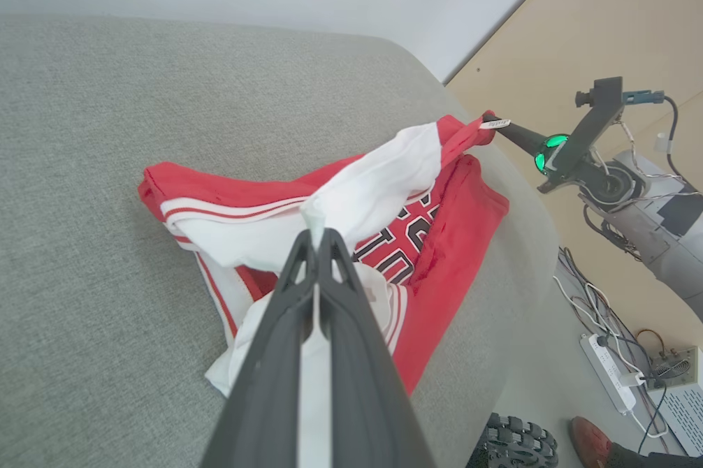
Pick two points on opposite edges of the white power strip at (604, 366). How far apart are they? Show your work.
Physical span ≈ 27.1 cm
Endpoints: (588, 336), (629, 410)
Span in pixels = √((629 − 588)² + (410 − 336)²) = 85 px
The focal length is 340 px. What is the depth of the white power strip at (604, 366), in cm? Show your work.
Distance = focal length × physical span ÷ span in pixels = 340 × 27.1 ÷ 85 = 108.4 cm
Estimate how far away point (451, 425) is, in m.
0.274
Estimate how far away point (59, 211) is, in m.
0.196
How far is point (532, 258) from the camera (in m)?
0.469
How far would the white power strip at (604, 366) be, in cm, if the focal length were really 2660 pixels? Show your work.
Distance = focal length × physical span ÷ span in pixels = 2660 × 27.1 ÷ 85 = 848.1 cm
